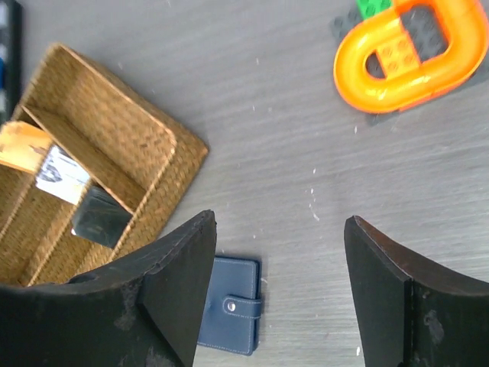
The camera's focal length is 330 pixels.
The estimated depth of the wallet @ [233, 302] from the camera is 373 mm.
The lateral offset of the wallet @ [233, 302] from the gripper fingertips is 57 mm left.
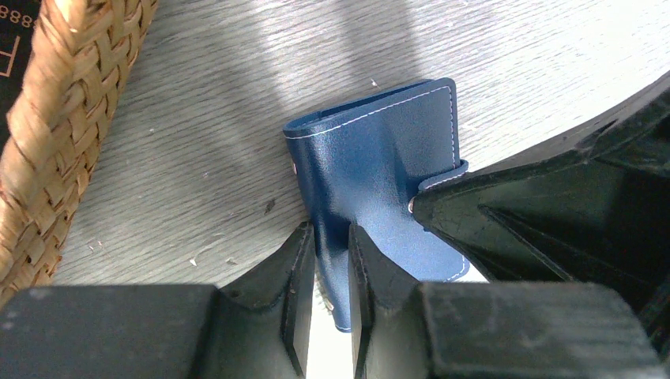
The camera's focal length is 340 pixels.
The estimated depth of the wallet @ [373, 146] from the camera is 135 mm.
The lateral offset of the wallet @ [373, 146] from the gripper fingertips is 18 mm right.
